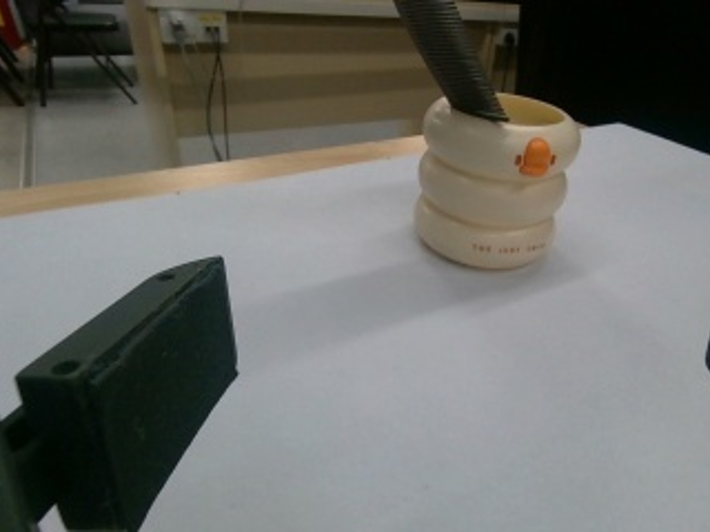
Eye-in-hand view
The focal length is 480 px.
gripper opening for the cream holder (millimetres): 95
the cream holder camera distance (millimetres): 292
